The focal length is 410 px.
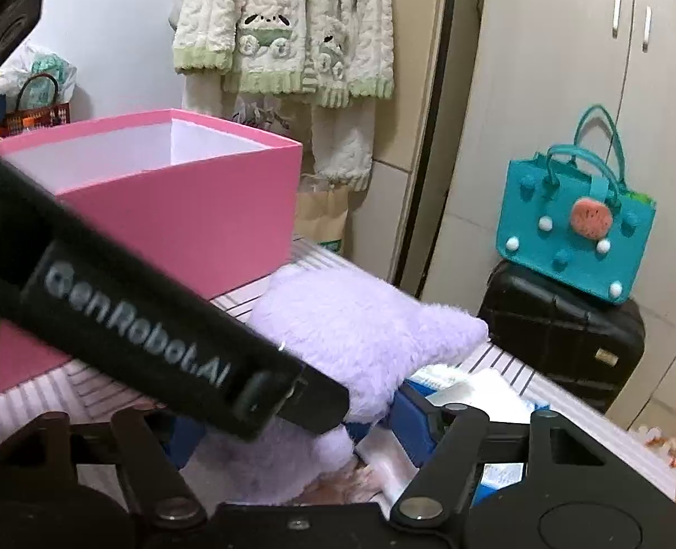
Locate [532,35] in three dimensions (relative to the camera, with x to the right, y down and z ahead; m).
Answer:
(0.438, -0.526, 0.726)

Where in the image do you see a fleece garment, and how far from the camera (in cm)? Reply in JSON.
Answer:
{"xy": [287, 6], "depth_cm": 79.1}

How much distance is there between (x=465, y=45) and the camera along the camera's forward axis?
40.88 inches

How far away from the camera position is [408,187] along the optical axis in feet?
3.932

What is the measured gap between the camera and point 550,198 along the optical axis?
2.228ft

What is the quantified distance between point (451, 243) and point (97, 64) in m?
1.249

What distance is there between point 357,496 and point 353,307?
0.093 meters

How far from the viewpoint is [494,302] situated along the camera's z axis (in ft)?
2.495

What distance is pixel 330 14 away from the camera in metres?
0.888

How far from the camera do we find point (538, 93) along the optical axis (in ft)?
2.526

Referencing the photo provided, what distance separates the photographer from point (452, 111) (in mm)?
1172

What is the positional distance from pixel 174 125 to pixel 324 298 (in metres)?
0.363

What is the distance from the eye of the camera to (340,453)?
0.442ft

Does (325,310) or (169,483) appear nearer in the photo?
(169,483)

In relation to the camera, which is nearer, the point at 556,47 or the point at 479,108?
the point at 556,47

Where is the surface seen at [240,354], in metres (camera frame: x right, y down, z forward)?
(-0.016, 0.013, 0.066)

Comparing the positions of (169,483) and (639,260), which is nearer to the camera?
(169,483)

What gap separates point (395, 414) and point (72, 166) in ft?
1.260
